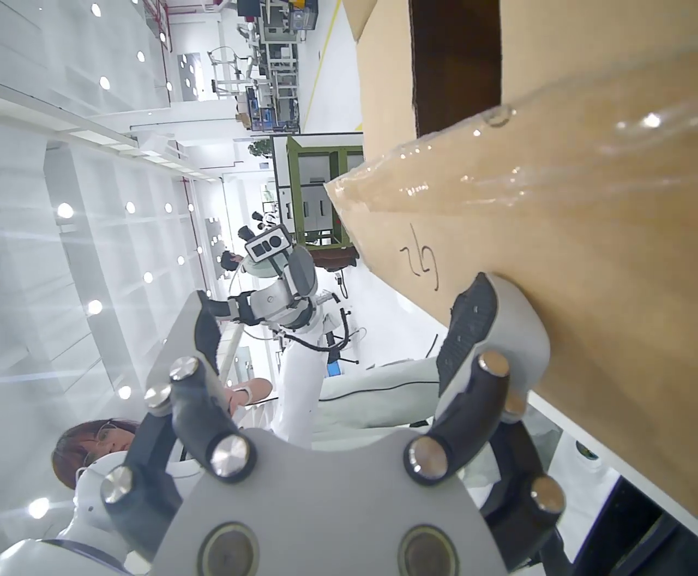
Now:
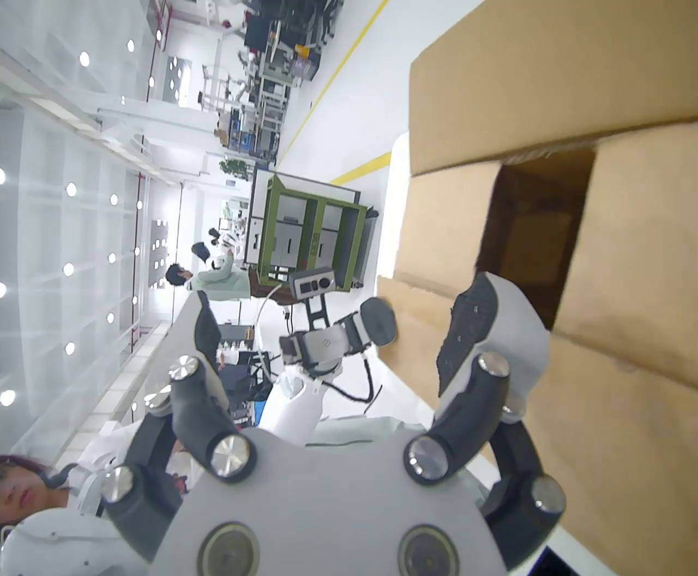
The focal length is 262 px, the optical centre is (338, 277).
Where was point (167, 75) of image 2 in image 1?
[180, 74]
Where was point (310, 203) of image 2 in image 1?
[331, 158]
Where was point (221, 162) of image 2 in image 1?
[250, 146]
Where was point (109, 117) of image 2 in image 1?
[142, 131]
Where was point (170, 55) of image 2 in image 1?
[179, 54]
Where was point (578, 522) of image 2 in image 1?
[584, 407]
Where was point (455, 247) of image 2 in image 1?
[400, 96]
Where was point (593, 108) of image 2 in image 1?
out of view
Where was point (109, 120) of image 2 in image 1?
[142, 135]
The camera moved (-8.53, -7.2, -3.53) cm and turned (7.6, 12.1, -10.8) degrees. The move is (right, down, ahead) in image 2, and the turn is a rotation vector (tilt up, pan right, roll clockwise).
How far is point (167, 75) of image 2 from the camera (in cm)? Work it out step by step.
Match in image 1: (180, 74)
Lens distortion: too large to triangulate
Estimated depth ≈ 562.1 cm
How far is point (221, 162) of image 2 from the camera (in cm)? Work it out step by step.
Match in image 1: (250, 146)
Lens distortion: small
With the camera's turn undone = (250, 146) rotated by (-7.6, -12.1, 10.8) degrees = (216, 158)
Disparity in x = 216 − 221 = -5 px, too small to triangulate
Estimated depth ≈ 641.2 cm
